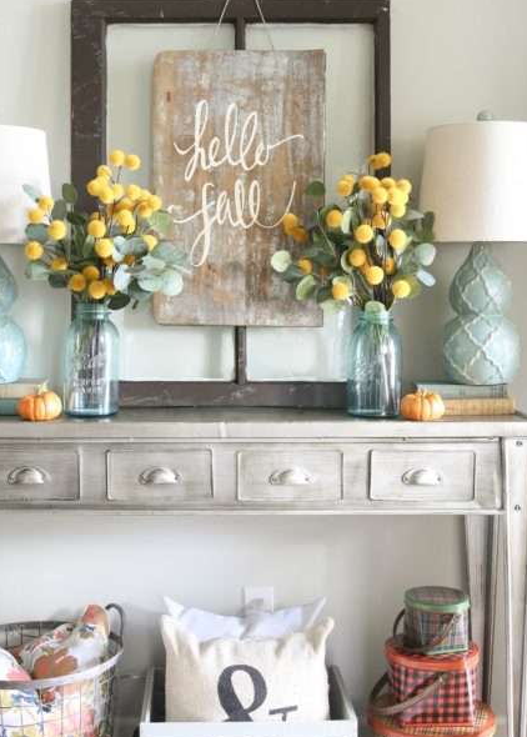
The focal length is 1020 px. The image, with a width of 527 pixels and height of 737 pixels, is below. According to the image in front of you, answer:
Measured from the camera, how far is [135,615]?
277 cm

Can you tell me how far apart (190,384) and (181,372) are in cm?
5

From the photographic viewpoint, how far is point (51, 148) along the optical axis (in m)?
2.67

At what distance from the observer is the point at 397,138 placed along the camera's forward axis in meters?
2.70

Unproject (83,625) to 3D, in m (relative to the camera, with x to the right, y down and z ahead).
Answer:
(-0.45, 0.65, 2.55)

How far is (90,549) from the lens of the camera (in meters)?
2.75

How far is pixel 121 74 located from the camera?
105 inches

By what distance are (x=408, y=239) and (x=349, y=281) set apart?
175 millimetres

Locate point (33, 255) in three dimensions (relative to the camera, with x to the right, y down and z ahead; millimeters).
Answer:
(-542, -266, 2392)

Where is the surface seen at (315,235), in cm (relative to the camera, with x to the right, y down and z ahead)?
(13, -33, 258)

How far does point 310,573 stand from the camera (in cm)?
278

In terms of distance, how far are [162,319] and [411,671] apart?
108cm

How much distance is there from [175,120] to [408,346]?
853mm

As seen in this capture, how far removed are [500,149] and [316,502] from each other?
0.95 metres

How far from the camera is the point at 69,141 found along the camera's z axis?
2.67 meters

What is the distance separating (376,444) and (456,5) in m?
1.19

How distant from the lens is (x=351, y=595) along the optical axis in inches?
110

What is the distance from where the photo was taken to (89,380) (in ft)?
8.07
